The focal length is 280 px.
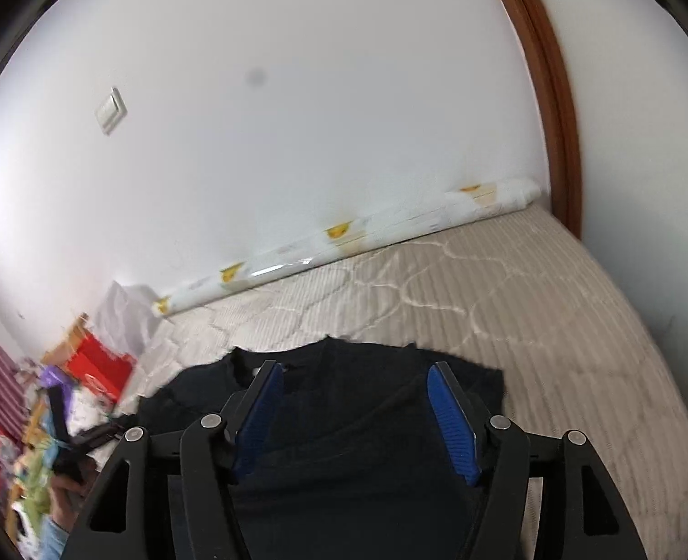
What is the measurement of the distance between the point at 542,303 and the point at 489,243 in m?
0.135

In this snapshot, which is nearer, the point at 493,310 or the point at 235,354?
the point at 493,310

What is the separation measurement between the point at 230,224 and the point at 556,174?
59.9 centimetres

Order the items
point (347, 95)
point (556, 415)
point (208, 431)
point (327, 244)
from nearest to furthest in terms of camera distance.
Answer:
point (208, 431) → point (556, 415) → point (347, 95) → point (327, 244)

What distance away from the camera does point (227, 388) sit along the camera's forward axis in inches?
12.40

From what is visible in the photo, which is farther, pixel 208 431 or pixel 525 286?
pixel 525 286

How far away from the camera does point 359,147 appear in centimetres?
40.1

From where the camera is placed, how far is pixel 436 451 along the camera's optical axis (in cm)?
16.3

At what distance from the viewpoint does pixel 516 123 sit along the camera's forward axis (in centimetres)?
33.3

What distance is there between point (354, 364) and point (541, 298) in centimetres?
21.2

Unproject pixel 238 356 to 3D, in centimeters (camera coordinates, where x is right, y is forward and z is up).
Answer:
(-14.5, 35.9, -10.3)

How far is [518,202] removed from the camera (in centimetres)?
37.4

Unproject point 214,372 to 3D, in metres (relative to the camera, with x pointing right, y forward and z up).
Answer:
(-0.182, 0.349, -0.127)

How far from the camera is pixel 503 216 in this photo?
392 millimetres

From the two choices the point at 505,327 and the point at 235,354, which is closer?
the point at 505,327

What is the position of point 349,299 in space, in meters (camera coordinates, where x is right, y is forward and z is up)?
(0.007, 0.385, -0.027)

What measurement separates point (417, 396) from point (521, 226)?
30.6 centimetres

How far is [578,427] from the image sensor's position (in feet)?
0.453

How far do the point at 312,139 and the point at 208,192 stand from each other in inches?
8.62

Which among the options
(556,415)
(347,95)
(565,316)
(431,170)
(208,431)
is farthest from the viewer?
(431,170)

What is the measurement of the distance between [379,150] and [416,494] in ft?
1.400

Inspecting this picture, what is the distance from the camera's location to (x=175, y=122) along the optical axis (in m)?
0.383

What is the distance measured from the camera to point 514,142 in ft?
1.155
